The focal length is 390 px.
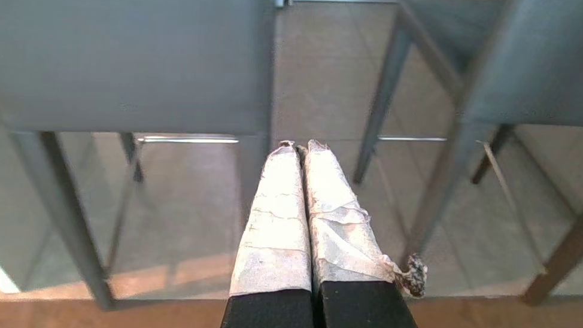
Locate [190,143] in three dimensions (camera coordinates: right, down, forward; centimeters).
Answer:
(-34.2, -6.7, 129.1)

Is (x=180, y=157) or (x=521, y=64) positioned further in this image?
(x=180, y=157)

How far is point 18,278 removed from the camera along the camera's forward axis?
85.6 centimetres

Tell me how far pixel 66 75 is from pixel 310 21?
5.829ft

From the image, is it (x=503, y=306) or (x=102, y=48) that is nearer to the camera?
(x=102, y=48)

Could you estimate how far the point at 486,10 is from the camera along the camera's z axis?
2.629ft

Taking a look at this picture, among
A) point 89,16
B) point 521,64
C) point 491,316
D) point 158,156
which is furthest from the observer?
point 158,156

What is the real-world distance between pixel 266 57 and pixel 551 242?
3.449ft

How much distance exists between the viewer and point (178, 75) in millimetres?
459

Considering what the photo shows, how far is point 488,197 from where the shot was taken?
1.217 m

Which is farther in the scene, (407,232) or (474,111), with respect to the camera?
(407,232)

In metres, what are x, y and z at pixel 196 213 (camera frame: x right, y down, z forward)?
(-0.269, 0.142, 1.082)

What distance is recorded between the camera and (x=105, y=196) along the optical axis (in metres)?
1.106

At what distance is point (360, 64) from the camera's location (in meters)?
1.779

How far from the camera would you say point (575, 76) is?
21.72 inches

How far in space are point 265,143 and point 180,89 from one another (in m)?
0.143

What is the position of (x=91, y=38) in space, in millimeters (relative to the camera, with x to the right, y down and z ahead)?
(-222, -140, 420)

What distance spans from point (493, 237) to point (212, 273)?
30.59 inches

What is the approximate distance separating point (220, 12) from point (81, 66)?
180 mm

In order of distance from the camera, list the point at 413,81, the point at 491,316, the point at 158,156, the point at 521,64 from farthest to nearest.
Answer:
the point at 413,81
the point at 158,156
the point at 491,316
the point at 521,64

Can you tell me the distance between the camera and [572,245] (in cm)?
82.5

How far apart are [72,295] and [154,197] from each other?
0.341 meters

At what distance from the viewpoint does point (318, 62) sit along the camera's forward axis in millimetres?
1768
